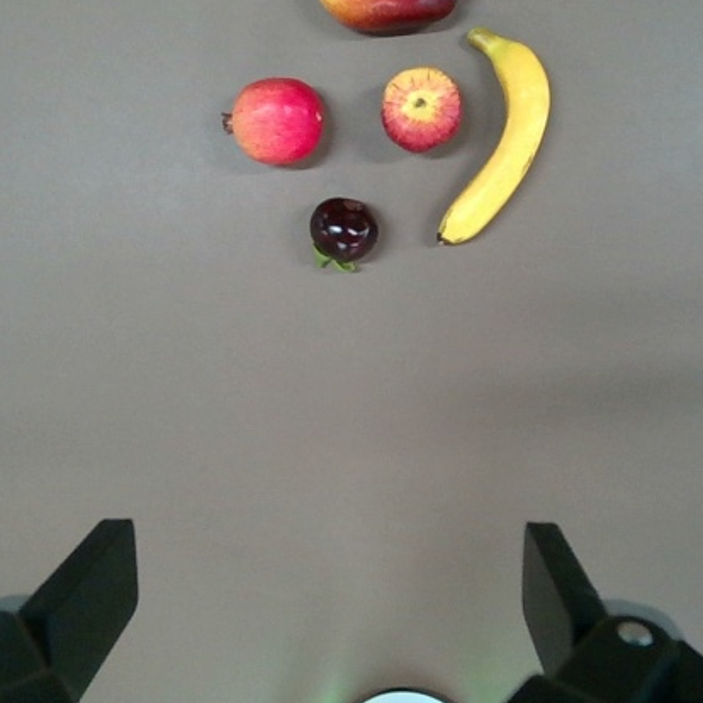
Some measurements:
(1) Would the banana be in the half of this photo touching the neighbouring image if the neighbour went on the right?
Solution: yes
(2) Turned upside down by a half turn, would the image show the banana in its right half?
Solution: no
